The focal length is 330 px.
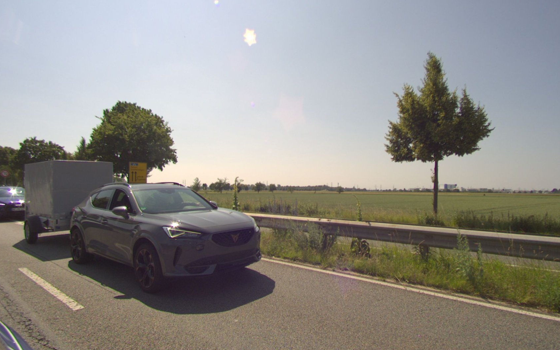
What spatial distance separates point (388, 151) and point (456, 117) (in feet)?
14.4

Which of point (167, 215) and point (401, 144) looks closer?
point (167, 215)

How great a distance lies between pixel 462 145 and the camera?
18.1 m

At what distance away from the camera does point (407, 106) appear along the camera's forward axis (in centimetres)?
1862

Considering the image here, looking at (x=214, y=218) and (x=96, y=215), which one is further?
(x=96, y=215)

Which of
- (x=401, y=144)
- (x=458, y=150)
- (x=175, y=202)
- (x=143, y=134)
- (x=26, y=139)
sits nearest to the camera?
(x=175, y=202)

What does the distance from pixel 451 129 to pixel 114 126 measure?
3557 cm

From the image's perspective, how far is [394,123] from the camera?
20.1 meters

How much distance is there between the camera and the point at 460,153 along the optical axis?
748 inches

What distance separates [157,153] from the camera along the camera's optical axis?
132 ft

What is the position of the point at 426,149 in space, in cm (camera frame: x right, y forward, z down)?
(807, 1824, -134)

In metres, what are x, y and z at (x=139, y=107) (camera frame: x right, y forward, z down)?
(-19.37, 45.25, -8.94)

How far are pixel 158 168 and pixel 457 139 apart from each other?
37.7 metres

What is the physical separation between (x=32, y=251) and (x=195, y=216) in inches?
208

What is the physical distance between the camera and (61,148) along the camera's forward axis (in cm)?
7264

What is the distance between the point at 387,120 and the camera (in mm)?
20500

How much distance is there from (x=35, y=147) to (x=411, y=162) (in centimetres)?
7689

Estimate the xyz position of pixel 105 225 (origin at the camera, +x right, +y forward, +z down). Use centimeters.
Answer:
(-282, 531, 79)

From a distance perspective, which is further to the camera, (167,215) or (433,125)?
(433,125)

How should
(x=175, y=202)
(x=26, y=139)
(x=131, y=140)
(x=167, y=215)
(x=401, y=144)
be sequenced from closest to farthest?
(x=167, y=215) < (x=175, y=202) < (x=401, y=144) < (x=131, y=140) < (x=26, y=139)

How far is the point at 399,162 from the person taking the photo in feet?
67.4

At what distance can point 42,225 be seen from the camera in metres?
8.45

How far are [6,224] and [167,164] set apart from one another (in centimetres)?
3539
